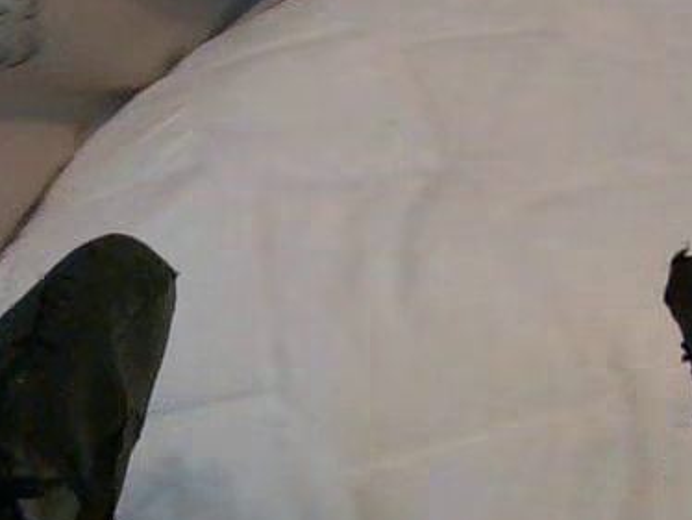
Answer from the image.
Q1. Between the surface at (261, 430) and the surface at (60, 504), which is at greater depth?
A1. The surface at (261, 430).

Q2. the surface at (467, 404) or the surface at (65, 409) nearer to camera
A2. The surface at (65, 409).

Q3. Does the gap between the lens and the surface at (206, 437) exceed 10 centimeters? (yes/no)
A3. Yes.

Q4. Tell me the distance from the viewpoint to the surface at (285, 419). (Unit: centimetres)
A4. Approx. 26.4 centimeters.

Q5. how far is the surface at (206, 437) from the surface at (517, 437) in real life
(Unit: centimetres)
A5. Approx. 10.7 centimeters.

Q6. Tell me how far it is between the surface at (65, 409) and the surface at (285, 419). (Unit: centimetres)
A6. Approx. 19.7 centimeters.

